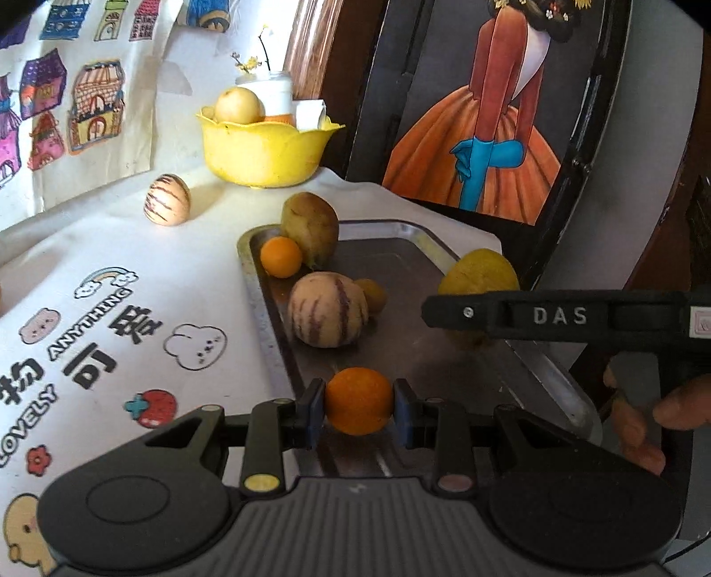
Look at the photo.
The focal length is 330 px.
Find the distance between the pear at pixel (478, 271) and the camera. Don't use digits.

Nineteen centimetres

Estimate the real-world distance between the framed painting at pixel (480, 111) and the striped melon at pixel (167, 200). Don't use digits.

Seventy-nine centimetres

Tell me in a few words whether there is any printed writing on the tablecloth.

Yes, there is printed writing.

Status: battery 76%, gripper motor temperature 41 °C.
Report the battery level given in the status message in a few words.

The battery is at 76%.

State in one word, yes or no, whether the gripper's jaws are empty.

No

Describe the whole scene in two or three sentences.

A black gripper holds a small orange fruit above a dark metal tray containing several other round fruits. The tray sits on a white cloth printed with cartoons and lettering, with a striped fruit and a yellow bowl farther back. Behind the table are drawings of colorful houses and a painting of a figure in an orange skirt and blue gloves.

